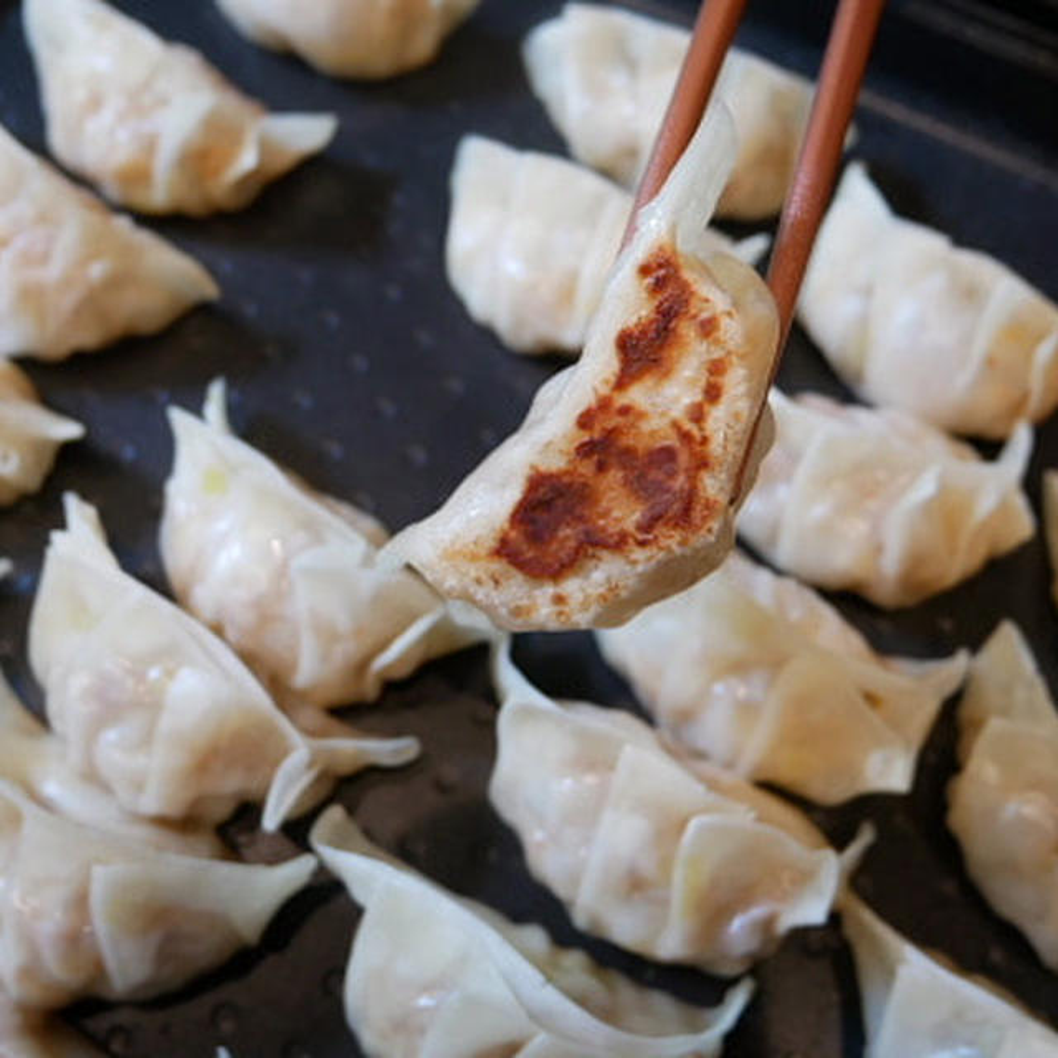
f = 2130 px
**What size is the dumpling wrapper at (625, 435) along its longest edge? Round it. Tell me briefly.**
I make the dumpling wrapper at (625, 435) about 8 cm.

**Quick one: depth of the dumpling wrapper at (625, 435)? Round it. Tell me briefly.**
The depth is 30 cm.

